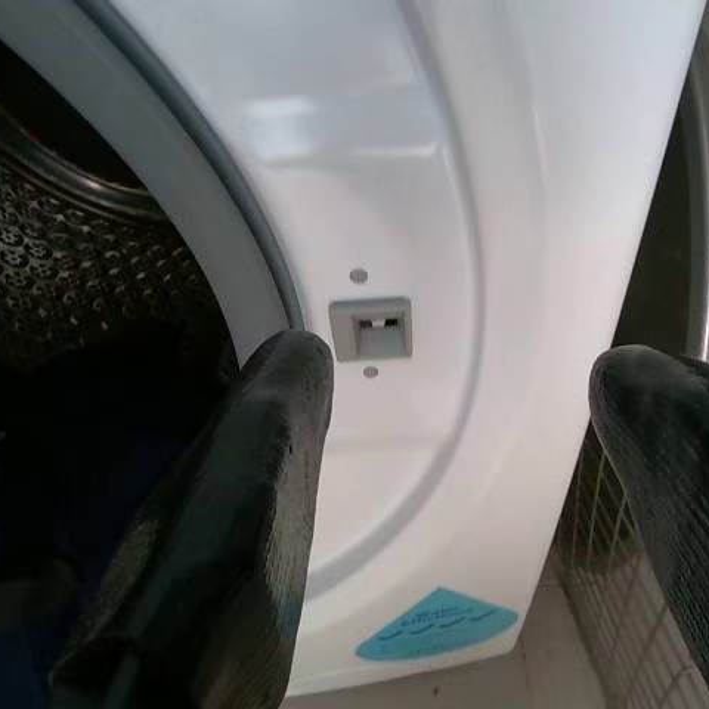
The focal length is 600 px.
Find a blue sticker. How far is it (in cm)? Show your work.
Pixel: (448, 621)
Edges: (357, 647), (493, 604)
Size in the image = √((493 - 357)² + (647 - 604)²) = 143 px
True size ≈ 10.2 cm
Distance = focal length × true size / size in the image = 600 × 10.2 / 143 = 42.8 cm
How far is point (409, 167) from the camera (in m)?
0.170
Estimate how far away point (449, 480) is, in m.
0.275
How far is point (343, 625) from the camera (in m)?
0.382
